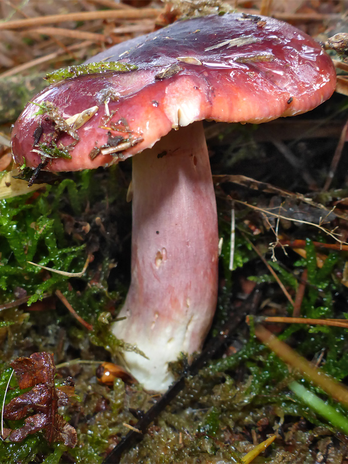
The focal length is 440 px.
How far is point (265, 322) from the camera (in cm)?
13.5
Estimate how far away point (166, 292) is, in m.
0.124
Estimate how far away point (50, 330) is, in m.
0.136
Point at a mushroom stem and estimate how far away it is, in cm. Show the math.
Location: (170, 255)
Opposite edges: (159, 389), (181, 127)
Apparent span = √((181 - 159)² + (389 - 127)²) = 263 px
Physical span ≈ 7.3 cm
Depth = focal length · physical span / apparent span = 440 · 7.3 / 263 = 12.2 cm
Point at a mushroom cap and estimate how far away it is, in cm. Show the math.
Location: (181, 87)
Opposite edges: (14, 134), (320, 48)
Apparent span = √((320 - 14)² + (134 - 48)²) = 318 px
Physical span ≈ 6.9 cm
Depth = focal length · physical span / apparent span = 440 · 6.9 / 318 = 9.5 cm
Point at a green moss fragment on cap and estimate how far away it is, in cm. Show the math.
Location: (88, 70)
Opposite edges: (44, 77), (137, 65)
Apparent span = √((137 - 44)² + (77 - 65)²) = 94 px
Physical span ≈ 2.2 cm
Depth = focal length · physical span / apparent span = 440 · 2.2 / 94 = 10.3 cm
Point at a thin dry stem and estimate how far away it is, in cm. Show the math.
Location: (294, 220)
Opposite edges: (234, 200), (347, 243)
Apparent span = √((347 - 234)² + (243 - 200)²) = 121 px
Physical span ≈ 3.5 cm
Depth = focal length · physical span / apparent span = 440 · 3.5 / 121 = 12.7 cm
